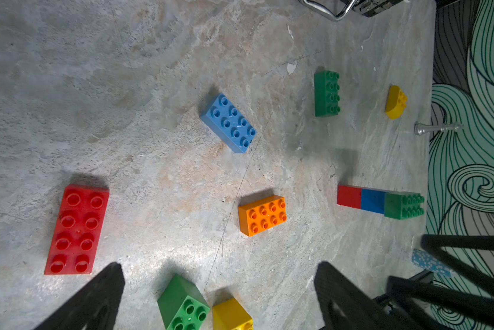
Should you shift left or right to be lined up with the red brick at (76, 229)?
left
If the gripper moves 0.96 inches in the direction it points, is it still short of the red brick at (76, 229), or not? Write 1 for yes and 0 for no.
1
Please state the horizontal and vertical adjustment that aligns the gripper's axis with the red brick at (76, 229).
4.5 inches left, then 1.2 inches down
